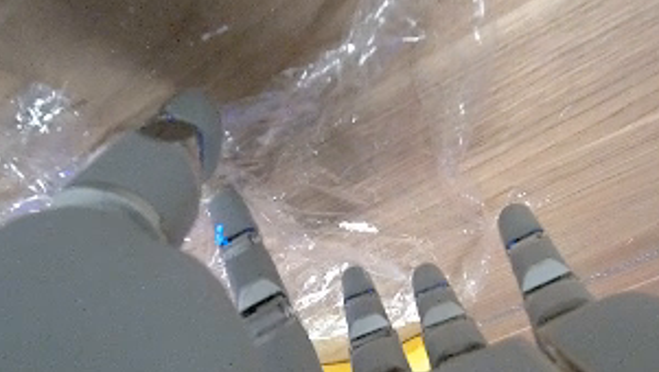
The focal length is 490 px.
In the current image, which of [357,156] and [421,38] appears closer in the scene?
[421,38]

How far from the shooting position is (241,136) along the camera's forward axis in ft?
0.539

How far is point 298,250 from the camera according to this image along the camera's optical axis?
231 mm

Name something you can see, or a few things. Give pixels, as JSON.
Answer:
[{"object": "crumpled clear plastic wrap", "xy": [371, 44]}]

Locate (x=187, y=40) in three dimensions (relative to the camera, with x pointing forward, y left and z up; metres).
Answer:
(0.140, 0.039, 0.036)

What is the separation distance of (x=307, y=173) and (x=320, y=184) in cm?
1.0

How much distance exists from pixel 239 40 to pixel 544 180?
0.609 feet

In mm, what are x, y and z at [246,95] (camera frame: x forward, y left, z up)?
(161, 27, 25)

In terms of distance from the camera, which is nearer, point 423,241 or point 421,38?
point 421,38

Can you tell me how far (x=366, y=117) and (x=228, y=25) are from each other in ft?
0.204

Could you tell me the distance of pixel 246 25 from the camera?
14.2cm

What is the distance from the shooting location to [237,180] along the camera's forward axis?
7.11 inches

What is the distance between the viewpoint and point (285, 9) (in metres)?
0.143

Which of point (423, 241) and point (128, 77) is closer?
point (128, 77)

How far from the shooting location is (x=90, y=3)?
4.94 inches

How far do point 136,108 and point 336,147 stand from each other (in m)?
0.068

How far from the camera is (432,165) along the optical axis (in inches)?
8.28

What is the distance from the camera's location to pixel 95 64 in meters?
0.138
